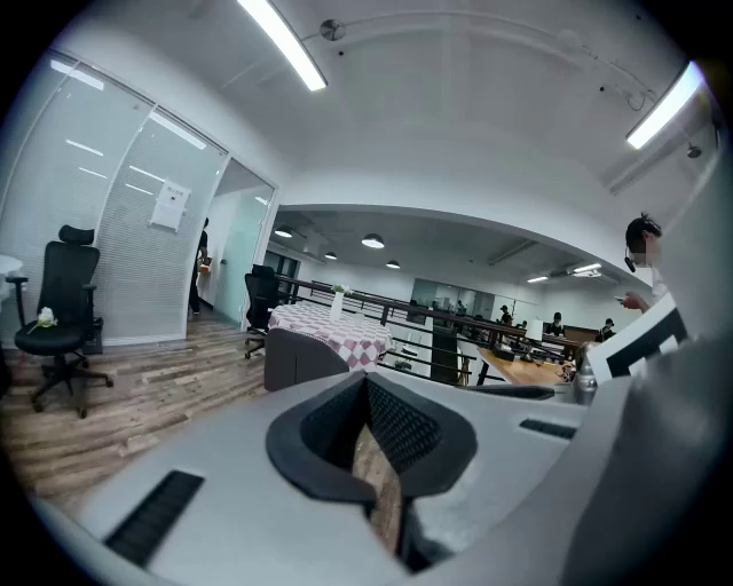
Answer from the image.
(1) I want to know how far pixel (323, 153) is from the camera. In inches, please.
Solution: I'd say 93.1 inches.
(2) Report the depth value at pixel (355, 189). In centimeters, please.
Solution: Close to 216.3 centimeters.
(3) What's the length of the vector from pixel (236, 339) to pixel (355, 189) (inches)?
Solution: It's about 104.4 inches.
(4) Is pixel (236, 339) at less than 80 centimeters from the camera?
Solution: nope
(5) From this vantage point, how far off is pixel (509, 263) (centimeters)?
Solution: Estimated at 428.5 centimeters.
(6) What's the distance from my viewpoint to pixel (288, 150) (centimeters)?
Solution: About 220.7 centimeters.
